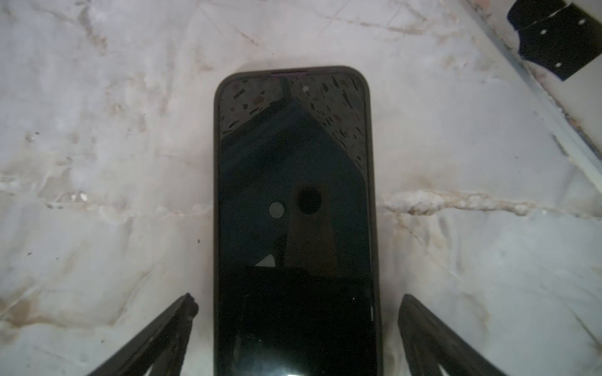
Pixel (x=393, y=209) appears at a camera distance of 0.104m.
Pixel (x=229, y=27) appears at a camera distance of 0.117m.
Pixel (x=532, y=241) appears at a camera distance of 0.099m.
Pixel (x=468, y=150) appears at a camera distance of 0.104m.
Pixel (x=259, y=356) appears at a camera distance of 0.094m.
